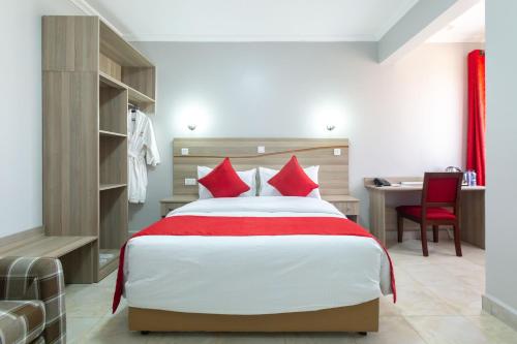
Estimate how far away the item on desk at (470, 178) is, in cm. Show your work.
Edges: (469, 170), (469, 186)
Real span across the line of sight ≈ 21.9 cm
Apparent span = 186 − 170 = 16 px
Focal length ≈ 330 px
Depth = focal length × real span / apparent span = 330 × 21.9 / 16 = 451.7 cm
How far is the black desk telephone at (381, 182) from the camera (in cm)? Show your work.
Edges: (373, 182), (390, 183)
Real span across the line of sight ≈ 23.8 cm
Apparent span = √((390 − 373)² + (183 − 182)²) = 17 px
Depth = focal length × real span / apparent span = 330 × 23.8 / 17 = 462.0 cm
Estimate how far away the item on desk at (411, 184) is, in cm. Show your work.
Edges: (400, 183), (422, 183)
Real span across the line of sight ≈ 30.0 cm
Apparent span = 422 − 400 = 22 px
Depth = focal length × real span / apparent span = 330 × 30.0 / 22 = 450.0 cm
